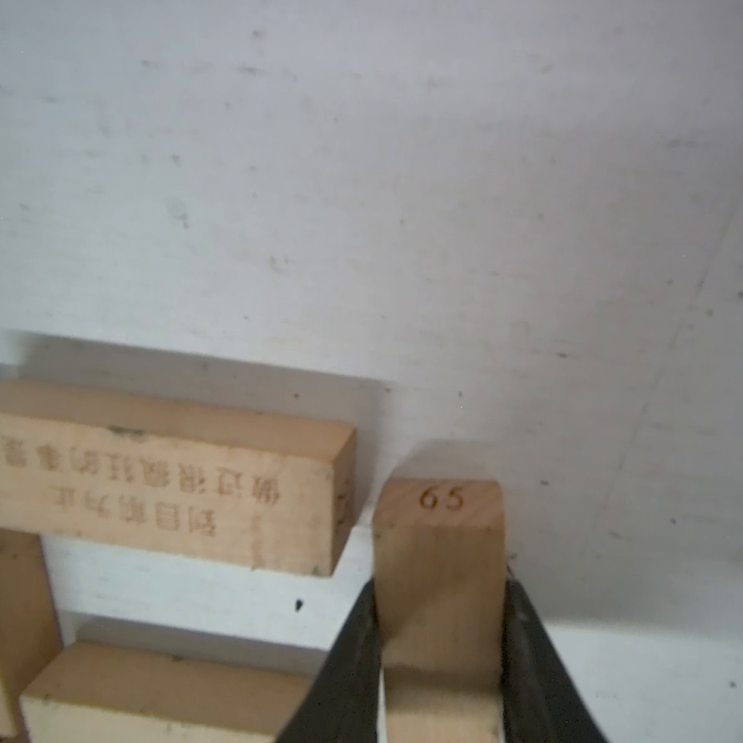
How far left or right of the fingertips is the printed top bar at (x=146, y=489)? In cm, please. -> left: 5 centimetres
In the tool frame, what's the up-or-down component of the offset to the printed top bar at (x=146, y=489) from the tool axis? In cm, please. -> up: 4 centimetres
